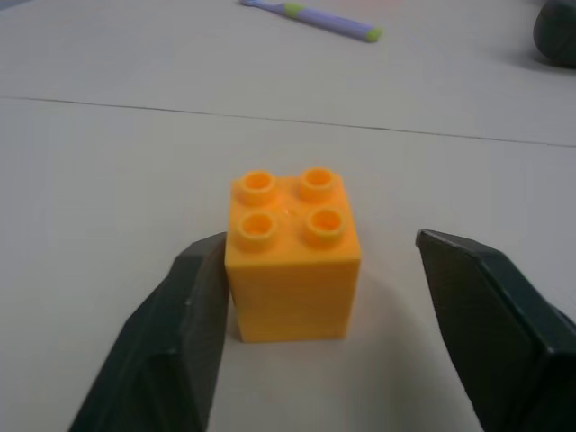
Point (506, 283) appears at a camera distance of 6.4 centimetres.
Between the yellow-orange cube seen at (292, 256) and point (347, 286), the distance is 1.8 centimetres.
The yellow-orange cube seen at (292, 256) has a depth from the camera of 8.1 centimetres.
